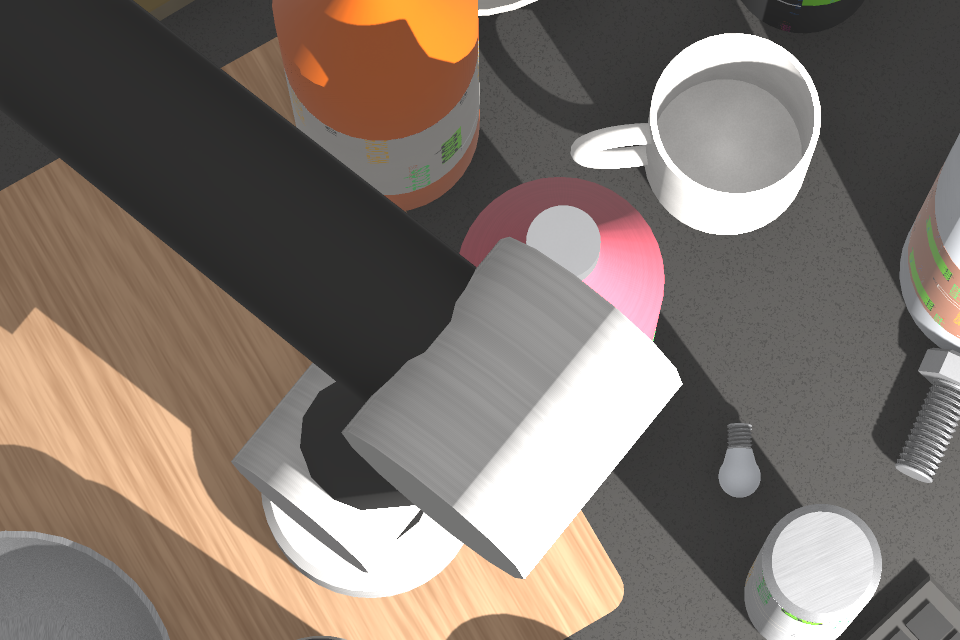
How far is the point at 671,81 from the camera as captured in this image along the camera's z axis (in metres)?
1.88

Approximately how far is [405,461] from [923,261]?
0.59m

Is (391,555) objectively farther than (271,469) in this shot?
Yes

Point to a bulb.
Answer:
(739, 463)

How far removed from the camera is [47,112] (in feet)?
4.53

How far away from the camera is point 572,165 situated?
1.93 m

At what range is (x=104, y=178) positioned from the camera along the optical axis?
1374 millimetres

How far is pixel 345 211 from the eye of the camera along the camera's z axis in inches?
52.54

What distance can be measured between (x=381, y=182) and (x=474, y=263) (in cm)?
19.9

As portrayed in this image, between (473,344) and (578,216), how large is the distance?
32.1cm

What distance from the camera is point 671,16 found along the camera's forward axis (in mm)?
1945

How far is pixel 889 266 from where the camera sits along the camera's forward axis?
192.3 cm

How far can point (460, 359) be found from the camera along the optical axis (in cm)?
129.4

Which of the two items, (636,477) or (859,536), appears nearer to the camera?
(859,536)

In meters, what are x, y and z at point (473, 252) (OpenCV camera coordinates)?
(-0.003, -0.028, 1.675)

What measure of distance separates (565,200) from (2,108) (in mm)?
326

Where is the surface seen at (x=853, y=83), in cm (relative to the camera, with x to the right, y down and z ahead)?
(18.1, -11.5, 193.9)

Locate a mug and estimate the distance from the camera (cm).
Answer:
[720, 134], 193.1 cm

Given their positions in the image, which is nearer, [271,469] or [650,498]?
[271,469]
